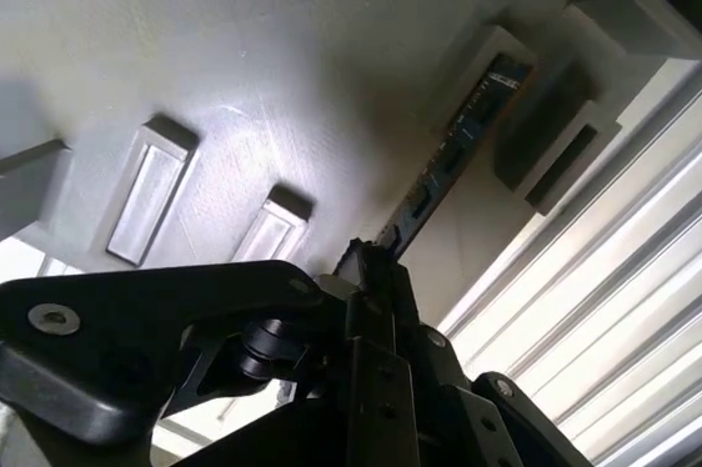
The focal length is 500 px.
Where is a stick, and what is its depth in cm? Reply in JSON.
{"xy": [457, 139], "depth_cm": 14.5}
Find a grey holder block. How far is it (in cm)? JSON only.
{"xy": [546, 119], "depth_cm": 17.2}
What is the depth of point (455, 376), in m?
0.111
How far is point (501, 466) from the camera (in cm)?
8.2
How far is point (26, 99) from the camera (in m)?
0.168
